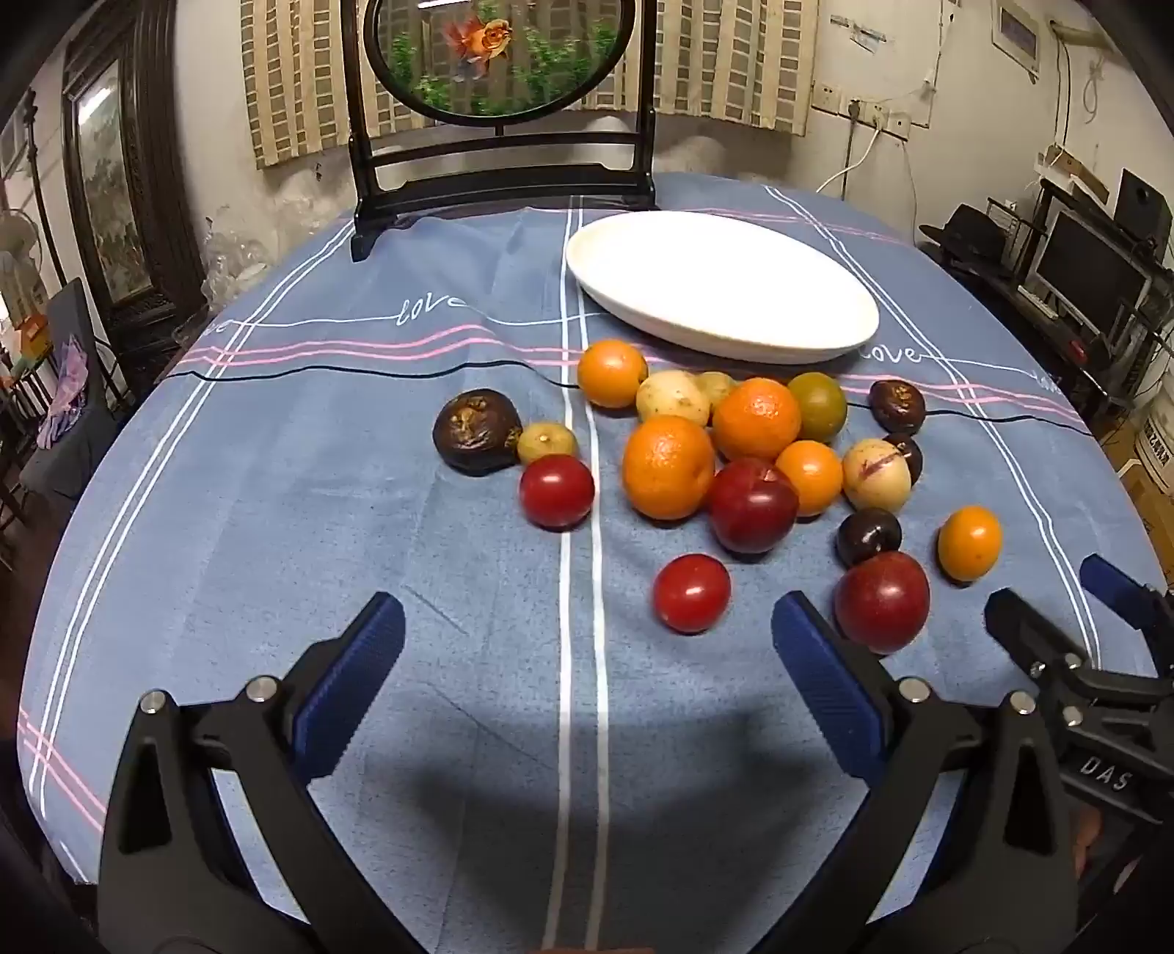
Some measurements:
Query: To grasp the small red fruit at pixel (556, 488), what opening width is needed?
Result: ~3.1 centimetres
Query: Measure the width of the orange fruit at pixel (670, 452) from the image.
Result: ~4.0 centimetres
